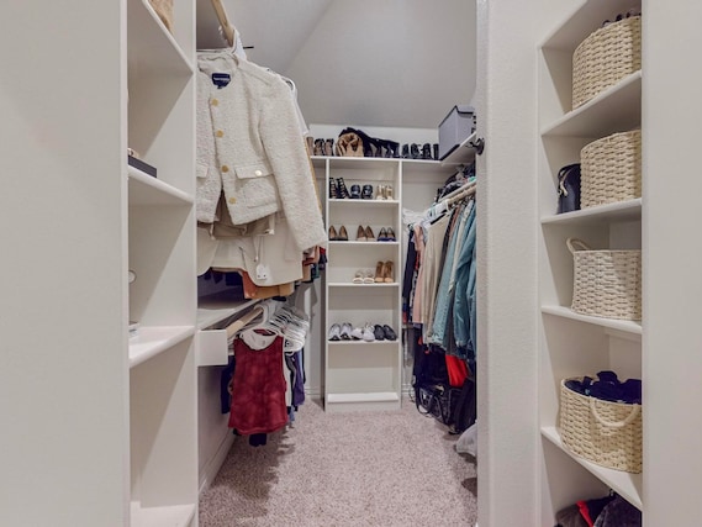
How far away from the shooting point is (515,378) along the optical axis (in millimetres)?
1180

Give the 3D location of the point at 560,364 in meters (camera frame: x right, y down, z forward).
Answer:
(0.70, 0.34, 1.19)

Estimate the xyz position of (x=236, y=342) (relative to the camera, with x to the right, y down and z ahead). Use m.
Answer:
(-0.48, 0.33, 1.56)

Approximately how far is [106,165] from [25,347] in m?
0.34

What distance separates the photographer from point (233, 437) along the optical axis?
213cm

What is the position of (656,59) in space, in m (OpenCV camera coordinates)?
(0.66, -0.44, 0.76)

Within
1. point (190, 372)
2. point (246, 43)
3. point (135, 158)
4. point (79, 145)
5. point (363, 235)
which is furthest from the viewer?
point (363, 235)

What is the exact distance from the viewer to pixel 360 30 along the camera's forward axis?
239cm

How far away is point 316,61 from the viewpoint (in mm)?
2520

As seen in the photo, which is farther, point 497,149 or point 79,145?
point 497,149

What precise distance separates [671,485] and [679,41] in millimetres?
904

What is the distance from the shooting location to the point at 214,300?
1.85 metres

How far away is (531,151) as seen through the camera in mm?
1190

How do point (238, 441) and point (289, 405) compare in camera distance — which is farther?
point (238, 441)

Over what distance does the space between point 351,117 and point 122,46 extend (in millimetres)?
2334

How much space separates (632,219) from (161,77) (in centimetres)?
146

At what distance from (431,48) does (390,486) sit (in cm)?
265

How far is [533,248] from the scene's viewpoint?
47.0 inches

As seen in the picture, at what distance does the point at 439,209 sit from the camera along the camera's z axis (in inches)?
89.2

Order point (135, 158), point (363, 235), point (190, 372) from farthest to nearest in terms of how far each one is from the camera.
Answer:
point (363, 235) → point (190, 372) → point (135, 158)

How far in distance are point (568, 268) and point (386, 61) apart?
78.2 inches

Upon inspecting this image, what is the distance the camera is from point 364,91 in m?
2.67

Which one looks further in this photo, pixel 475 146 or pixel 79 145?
pixel 475 146
